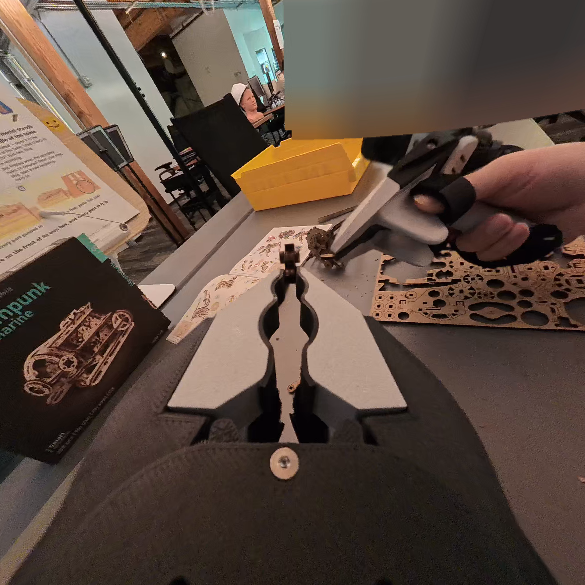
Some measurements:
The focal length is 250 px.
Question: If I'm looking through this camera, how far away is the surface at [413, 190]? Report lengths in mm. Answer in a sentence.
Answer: Its depth is about 178 millimetres.

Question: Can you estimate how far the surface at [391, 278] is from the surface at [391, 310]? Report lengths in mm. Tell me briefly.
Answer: Looks like 48 millimetres.

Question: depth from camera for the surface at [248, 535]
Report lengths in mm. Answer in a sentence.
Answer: The camera is 41 millimetres from the surface at [248, 535].

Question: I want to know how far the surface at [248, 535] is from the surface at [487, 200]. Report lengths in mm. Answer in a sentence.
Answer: It's about 227 millimetres.

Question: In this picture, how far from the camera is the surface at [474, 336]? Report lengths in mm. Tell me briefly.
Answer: Estimated at 206 millimetres.

